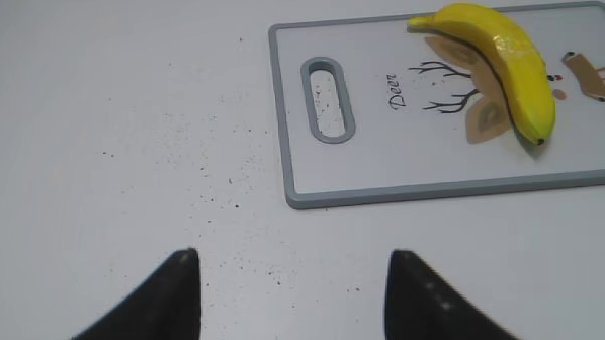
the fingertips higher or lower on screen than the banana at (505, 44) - lower
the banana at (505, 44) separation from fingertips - 0.405 m
